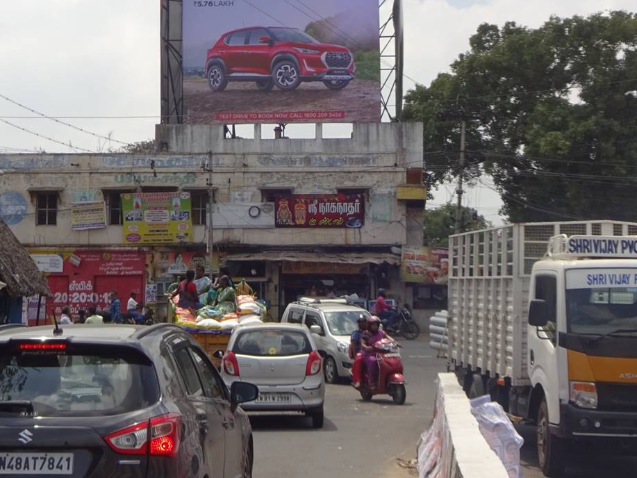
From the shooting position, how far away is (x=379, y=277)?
44.1m

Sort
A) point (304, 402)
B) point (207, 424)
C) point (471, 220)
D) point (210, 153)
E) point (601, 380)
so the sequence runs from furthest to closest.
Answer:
point (471, 220) → point (210, 153) → point (304, 402) → point (601, 380) → point (207, 424)

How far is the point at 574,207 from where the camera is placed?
153ft

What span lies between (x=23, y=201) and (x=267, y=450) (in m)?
35.8

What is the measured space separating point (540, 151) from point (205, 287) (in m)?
25.0

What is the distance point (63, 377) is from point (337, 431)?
31.8 feet

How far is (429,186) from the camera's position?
5189 centimetres

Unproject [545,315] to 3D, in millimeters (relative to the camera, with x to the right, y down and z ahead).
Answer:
(2494, 842, 11299)

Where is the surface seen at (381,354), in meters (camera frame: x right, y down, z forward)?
(1.15, 2.10, 18.78)

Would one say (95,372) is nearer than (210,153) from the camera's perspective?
Yes

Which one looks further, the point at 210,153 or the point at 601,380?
the point at 210,153

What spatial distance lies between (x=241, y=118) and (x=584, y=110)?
15111mm

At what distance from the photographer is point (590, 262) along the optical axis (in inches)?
448

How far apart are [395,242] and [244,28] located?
37.3 feet

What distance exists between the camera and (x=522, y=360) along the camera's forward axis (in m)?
12.9

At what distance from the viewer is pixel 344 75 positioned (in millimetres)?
44708

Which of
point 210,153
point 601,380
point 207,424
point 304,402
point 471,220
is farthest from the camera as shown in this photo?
point 471,220

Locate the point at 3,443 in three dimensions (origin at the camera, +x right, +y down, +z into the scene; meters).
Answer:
(-1.64, 1.07, 5.43)

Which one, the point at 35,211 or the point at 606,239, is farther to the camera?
the point at 35,211

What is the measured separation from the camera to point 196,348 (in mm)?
7461

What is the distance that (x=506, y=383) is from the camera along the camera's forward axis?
13.5 metres

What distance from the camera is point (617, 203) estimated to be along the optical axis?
47439 mm

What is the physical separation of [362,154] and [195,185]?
7.41 meters
